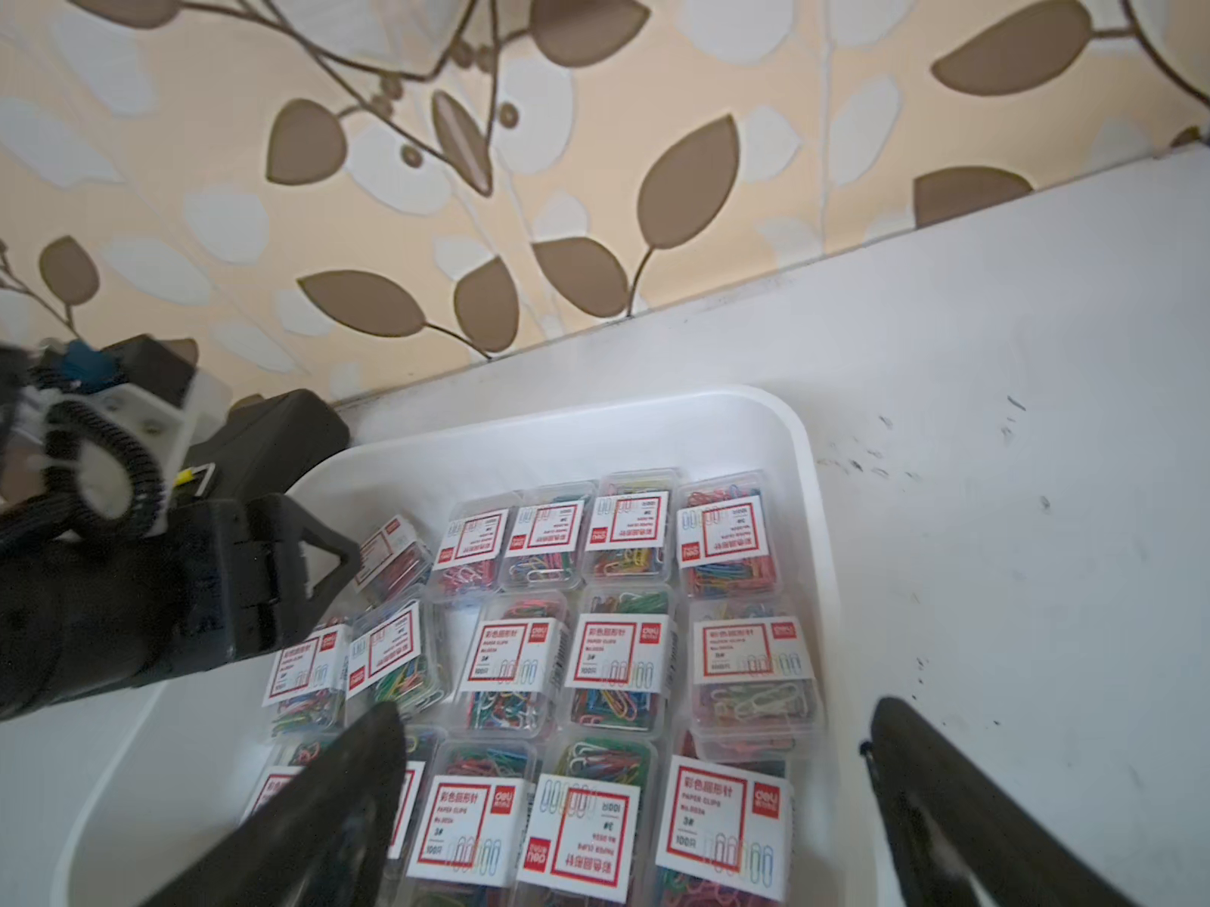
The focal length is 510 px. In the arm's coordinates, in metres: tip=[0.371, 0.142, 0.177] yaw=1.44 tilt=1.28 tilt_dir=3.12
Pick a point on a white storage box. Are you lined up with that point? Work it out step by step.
White storage box: pixel (169, 804)
Where the gripper would land if it went straight down: (758, 866)
Error right in the picture ≈ -0.323 m
Error up in the picture ≈ 0.036 m
Picture right, in the arm's axes = (cos(yaw), sin(yaw)) = (cos(1.44), sin(1.44)) = (0.130, 0.991)
Picture up, in the arm's axes = (-sin(yaw), cos(yaw)) = (-0.991, 0.130)
Move = error right × picture right + error up × picture up = -0.323 × (0.130, 0.991) + 0.036 × (-0.991, 0.130) = (-0.078, -0.315) m
Target = tip + move = (0.371, 0.142) + (-0.078, -0.315) = (0.293, -0.173) m
Distance to move = √((-0.078)² + (-0.315)²) = 0.325 m
Lined up (within 0.02 m)? 0.325 ≥ 0.02, so no
